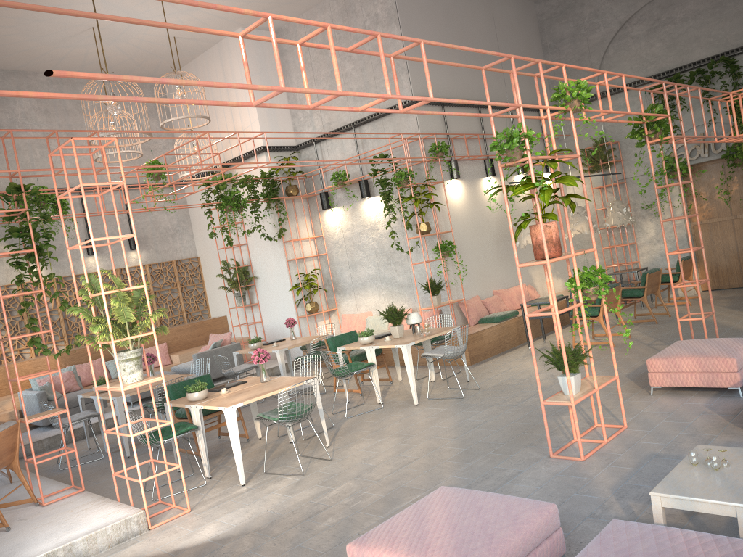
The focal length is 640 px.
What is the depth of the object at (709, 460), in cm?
390.4
